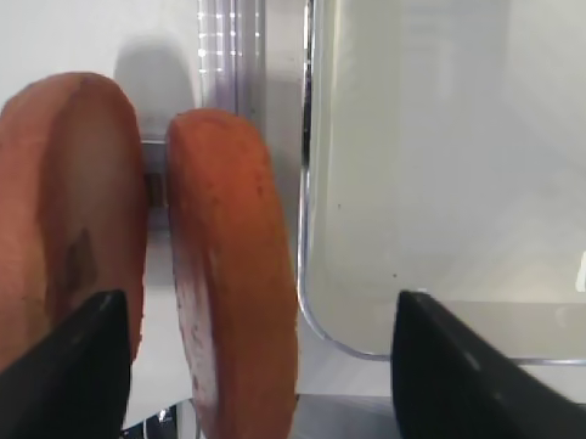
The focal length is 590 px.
Question: Estimate the camera's range to the surface at column 37, row 33. In millimetres, please. Return JSON.
Answer: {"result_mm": 191}

Question: Range to the surface at column 348, row 242, in millimetres? Return JSON.
Answer: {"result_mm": 221}

Question: What's the distance from my viewpoint to the surface at column 40, row 434, in millimetres? Return JSON.
Answer: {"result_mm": 77}

Question: please estimate depth for the surface at column 83, row 198
In millimetres, please. Return JSON.
Answer: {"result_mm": 137}

Question: More than 150 mm between the camera and the surface at column 333, row 90? Return JSON.
Answer: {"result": true}

Question: The surface at column 527, row 169 and the surface at column 6, row 308: which is further from the camera? Return JSON.
Answer: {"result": "surface at column 527, row 169"}

Question: Now find how far the surface at column 83, row 198 is from the surface at column 37, row 33. In millimetres, please. Return JSON.
Answer: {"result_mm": 87}

Question: How far are the surface at column 527, row 169 and the surface at column 40, row 434 from each other, in millimetres? Return JSON.
Answer: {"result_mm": 181}

